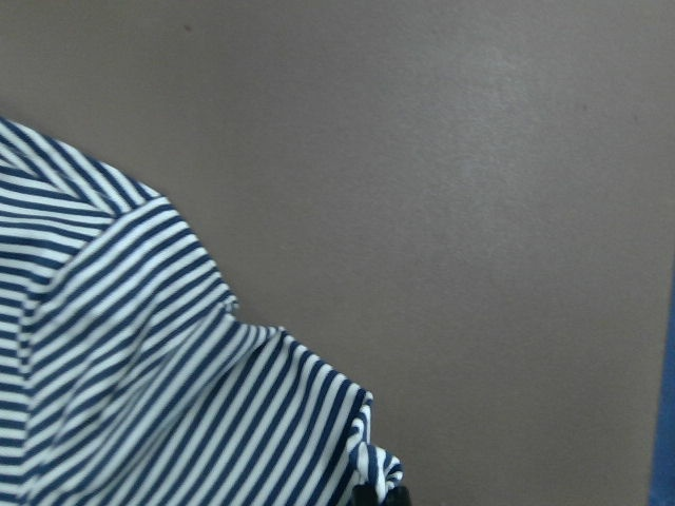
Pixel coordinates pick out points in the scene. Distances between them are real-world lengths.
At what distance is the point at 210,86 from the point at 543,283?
0.16 m

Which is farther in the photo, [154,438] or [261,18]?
[261,18]

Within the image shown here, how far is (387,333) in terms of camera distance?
0.18 meters

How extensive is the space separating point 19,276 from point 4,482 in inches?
2.81

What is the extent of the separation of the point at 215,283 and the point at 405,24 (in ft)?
0.44

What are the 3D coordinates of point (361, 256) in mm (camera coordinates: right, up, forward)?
(9, -2, 190)

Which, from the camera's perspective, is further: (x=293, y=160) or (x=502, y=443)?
(x=293, y=160)

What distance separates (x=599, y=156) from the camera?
0.20 m

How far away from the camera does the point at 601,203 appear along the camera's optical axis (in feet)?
0.64

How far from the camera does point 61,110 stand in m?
0.20

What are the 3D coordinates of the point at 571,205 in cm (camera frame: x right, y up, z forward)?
(9.2, 1.8, 19.4)

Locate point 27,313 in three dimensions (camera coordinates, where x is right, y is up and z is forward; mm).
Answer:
(-111, -22, 173)

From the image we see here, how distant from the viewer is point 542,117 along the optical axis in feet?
0.66

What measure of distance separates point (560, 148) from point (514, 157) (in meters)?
0.02

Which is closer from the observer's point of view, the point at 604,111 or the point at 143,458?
the point at 143,458

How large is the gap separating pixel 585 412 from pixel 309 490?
0.339ft

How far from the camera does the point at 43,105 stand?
0.20 meters

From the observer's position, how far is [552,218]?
0.632 feet

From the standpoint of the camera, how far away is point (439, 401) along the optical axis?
7.05 inches

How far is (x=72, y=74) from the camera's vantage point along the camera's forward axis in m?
0.20

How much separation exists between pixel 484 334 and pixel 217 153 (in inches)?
5.00
